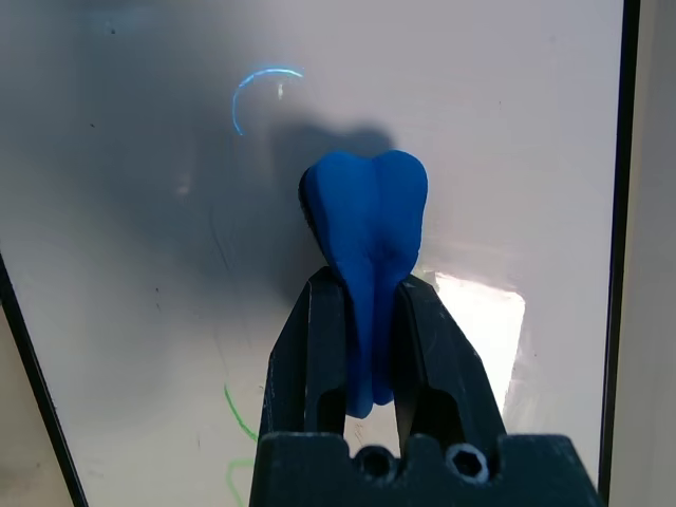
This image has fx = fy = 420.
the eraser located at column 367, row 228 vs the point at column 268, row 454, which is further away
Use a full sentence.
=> In this photo, of the eraser located at column 367, row 228 and the point at column 268, row 454, the more distant one is the eraser located at column 367, row 228.
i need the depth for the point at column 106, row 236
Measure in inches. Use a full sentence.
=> The range from the camera to the point at column 106, row 236 is 5.2 in.
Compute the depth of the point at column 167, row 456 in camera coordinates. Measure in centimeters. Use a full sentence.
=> The point at column 167, row 456 sits 16.0 cm from the camera.
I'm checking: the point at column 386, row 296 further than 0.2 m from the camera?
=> no
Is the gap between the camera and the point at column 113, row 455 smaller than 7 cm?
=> no
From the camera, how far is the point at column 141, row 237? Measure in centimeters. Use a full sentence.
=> The point at column 141, row 237 lies at roughly 13.6 cm from the camera.
